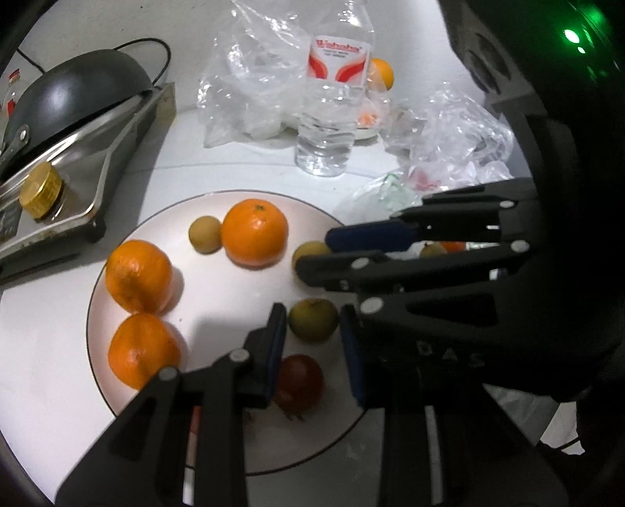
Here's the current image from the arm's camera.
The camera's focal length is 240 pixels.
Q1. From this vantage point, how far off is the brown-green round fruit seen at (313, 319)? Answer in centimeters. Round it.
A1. 11 centimeters

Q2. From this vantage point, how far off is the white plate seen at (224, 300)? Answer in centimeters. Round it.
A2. 14 centimeters

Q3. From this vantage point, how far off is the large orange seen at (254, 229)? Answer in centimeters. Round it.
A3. 13 centimeters

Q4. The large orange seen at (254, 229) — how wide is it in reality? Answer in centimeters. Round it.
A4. 4 centimeters

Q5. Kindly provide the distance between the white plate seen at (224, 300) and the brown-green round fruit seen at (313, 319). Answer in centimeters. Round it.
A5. 6 centimeters

